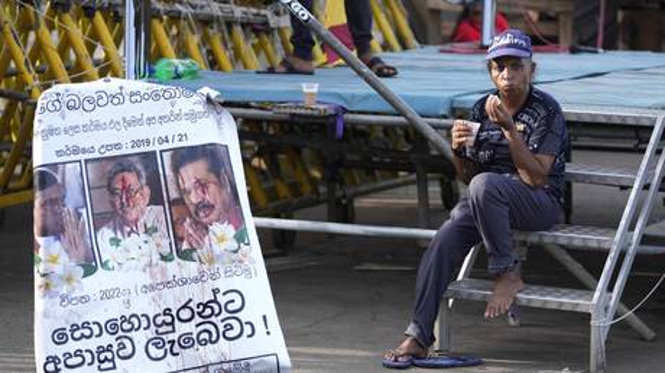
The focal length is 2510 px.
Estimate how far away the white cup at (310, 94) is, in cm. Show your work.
Opposite edges: (310, 82), (310, 106)
True size ≈ 12.4 cm
Apparent size = 106 − 82 = 24 px
Depth = focal length × true size ÷ apparent size = 2510 × 12.4 ÷ 24 = 1296.8 cm
